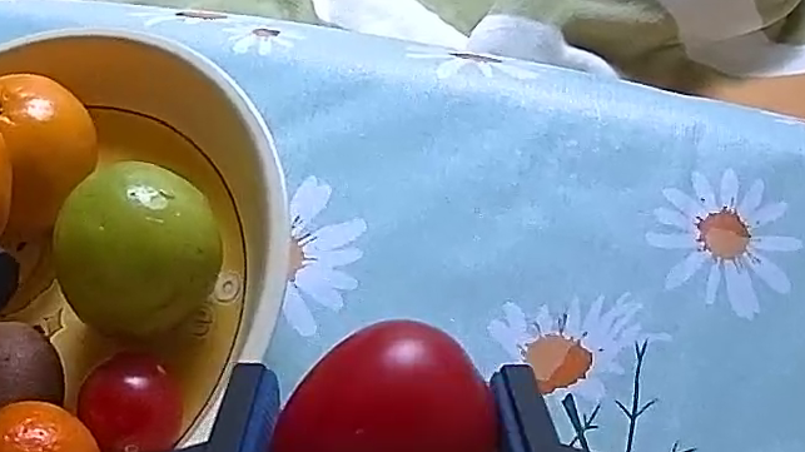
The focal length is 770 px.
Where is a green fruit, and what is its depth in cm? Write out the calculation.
Position in the image: (134, 231)
Endpoints: (137, 162), (137, 337)
Apparent span = 337 - 162 = 175 px
True span ~ 5.0 cm
Distance = focal length * true span / apparent span = 770 * 5.0 / 175 = 22.0 cm
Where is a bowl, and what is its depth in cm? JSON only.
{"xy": [169, 107], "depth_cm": 27.4}
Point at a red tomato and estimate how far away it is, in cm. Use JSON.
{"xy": [391, 423], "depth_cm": 10.2}
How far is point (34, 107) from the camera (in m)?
0.237
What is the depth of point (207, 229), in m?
0.215
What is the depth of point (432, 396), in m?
0.104
